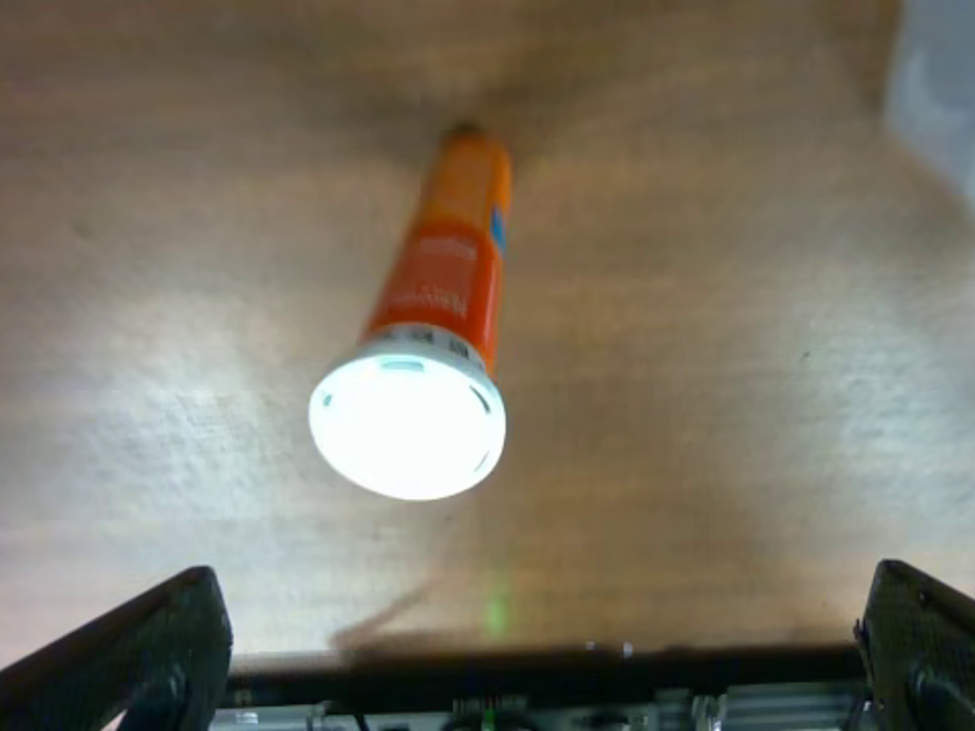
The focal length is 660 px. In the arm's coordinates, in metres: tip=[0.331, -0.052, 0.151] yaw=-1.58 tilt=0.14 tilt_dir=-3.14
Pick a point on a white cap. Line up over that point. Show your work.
White cap: pixel (409, 409)
Going straight down, the gripper lands at: (550, 198)
Gap right in the image ~ -0.025 m
Gap up in the image ~ 0.007 m, ignoring height (the point only appears below the landing spot because of the viewpoint)
Image right, in the arm's axes = (cos(yaw), sin(yaw)) = (cos(-1.58), sin(-1.58)) = (-0.009, -1.000)
Image up, in the arm's axes = (-sin(yaw), cos(yaw)) = (1.000, -0.009)
Move = gap right * image right + gap up * image up = -0.025 * (-0.009, -1.000) + 0.007 * (1.000, -0.009) = (0.007, 0.025) m
New position = tip + move = (0.331, -0.052) + (0.007, 0.025) = (0.338, -0.027) m
Distance to move = sqrt(0.007**2 + 0.025**2) = 0.026 m
Lined up already (within 0.02 m)? 0.026 >= 0.02, so no
